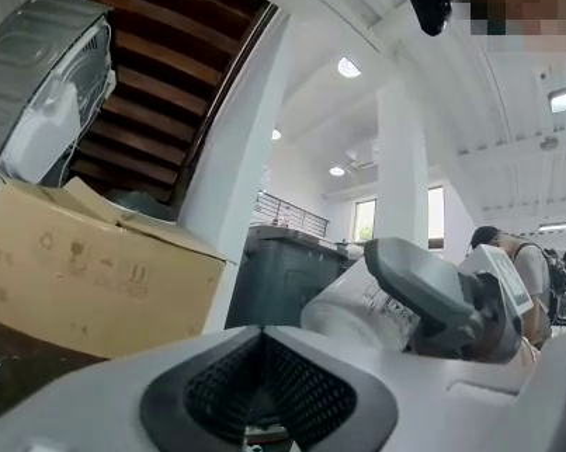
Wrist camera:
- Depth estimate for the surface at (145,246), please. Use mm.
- About 349 millimetres.
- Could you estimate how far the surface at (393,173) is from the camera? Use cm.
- About 122.2 centimetres.
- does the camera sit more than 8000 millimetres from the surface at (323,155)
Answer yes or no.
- No.
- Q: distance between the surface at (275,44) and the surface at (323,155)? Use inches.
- About 214.6 inches.
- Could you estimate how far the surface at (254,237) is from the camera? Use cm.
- About 99.3 centimetres.
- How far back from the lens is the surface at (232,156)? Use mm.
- About 922 millimetres.
